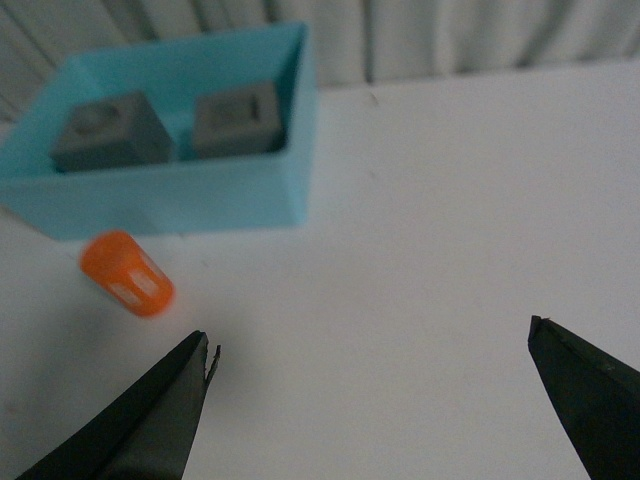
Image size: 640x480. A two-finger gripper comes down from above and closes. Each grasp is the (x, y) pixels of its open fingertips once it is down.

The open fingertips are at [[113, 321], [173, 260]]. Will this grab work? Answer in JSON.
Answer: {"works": false, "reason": "slips"}

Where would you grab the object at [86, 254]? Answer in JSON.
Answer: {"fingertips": [[92, 299], [155, 245]]}

